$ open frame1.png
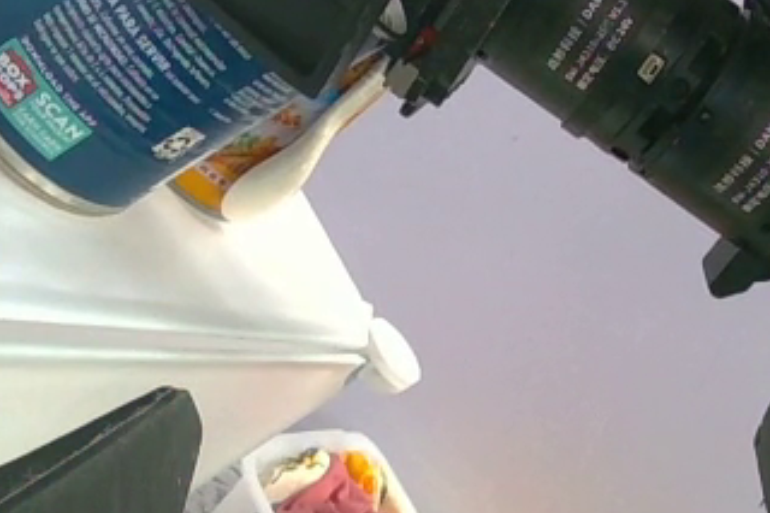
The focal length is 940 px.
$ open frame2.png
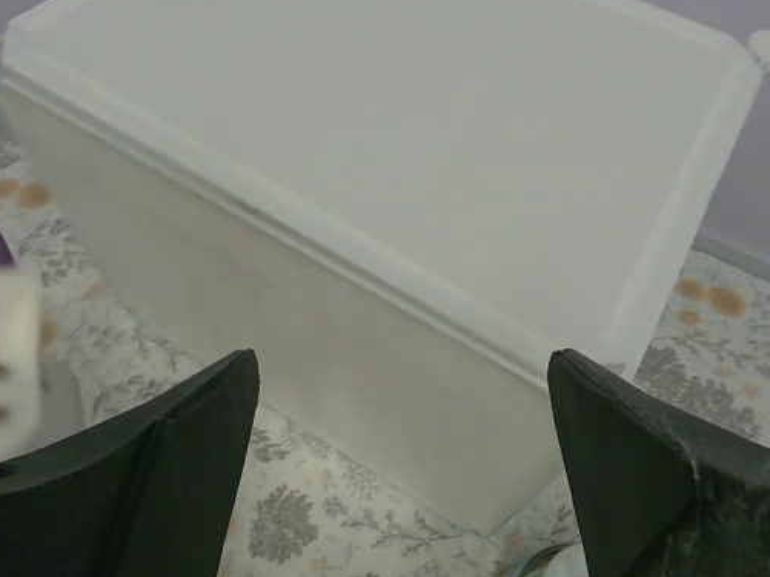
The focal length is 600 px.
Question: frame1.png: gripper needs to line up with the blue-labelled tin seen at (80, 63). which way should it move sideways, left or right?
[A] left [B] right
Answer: A

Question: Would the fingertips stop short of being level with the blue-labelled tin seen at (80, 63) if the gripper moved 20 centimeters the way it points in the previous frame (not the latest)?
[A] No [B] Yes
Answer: A

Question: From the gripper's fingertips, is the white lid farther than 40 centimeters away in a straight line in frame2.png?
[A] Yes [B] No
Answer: B

